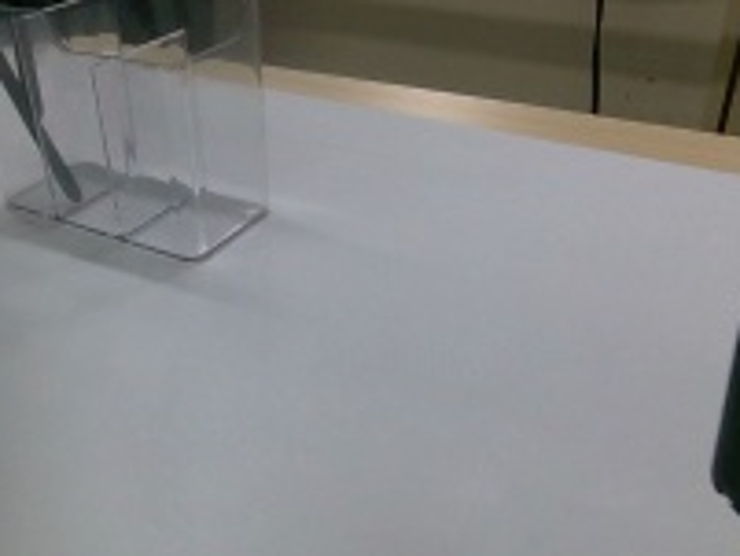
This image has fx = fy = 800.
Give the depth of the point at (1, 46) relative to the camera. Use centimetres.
32.2 cm
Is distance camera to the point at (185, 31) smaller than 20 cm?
No
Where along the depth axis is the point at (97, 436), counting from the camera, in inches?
9.5 in
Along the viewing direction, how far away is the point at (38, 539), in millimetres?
207 mm
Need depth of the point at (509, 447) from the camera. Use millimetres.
242 mm
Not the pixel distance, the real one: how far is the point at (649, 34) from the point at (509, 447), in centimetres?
135.8 cm
